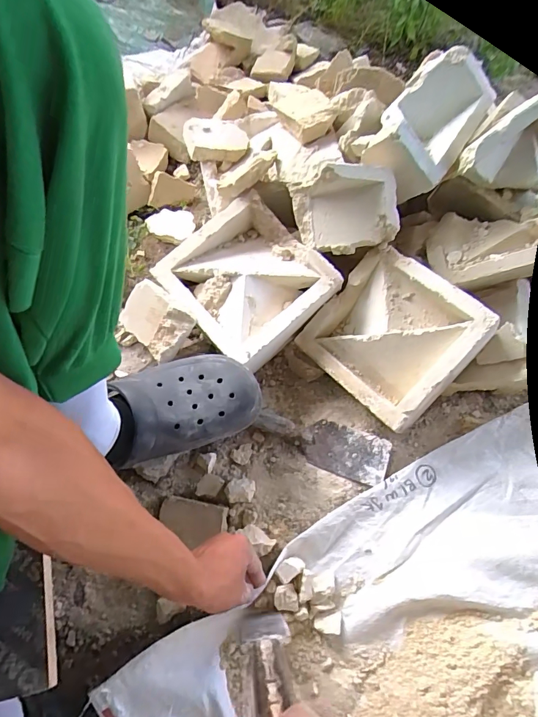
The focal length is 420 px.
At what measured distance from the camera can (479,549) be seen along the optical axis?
21.78 inches

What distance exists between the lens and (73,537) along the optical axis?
0.993 feet

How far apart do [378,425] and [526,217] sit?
0.367 m

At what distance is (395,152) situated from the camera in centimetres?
56.2

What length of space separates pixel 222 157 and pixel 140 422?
0.474 metres

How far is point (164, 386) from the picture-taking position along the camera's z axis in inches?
19.93

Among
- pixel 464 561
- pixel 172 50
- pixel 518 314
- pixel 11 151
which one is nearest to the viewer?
pixel 11 151

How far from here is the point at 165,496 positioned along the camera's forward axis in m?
0.573

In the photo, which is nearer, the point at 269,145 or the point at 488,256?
the point at 488,256

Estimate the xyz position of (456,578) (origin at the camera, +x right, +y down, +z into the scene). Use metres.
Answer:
(0.239, 0.282, 0.534)

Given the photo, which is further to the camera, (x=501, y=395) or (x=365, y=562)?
(x=501, y=395)

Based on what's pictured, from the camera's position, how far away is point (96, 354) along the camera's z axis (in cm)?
33.9

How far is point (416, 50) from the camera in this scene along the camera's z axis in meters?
0.966

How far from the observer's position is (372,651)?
51.6 cm

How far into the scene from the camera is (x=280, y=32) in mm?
1048

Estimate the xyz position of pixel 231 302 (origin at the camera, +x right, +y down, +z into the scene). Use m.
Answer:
(-0.055, -0.082, 0.613)

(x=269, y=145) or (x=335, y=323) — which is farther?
(x=269, y=145)

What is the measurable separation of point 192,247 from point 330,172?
0.720ft

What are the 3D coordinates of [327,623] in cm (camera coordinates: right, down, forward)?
(7.2, 32.9, 51.8)

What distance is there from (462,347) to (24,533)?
499 mm

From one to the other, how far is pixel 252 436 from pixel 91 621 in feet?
0.997

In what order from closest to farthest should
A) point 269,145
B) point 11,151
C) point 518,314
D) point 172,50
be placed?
point 11,151 < point 518,314 < point 269,145 < point 172,50

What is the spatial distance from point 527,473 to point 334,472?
275 millimetres
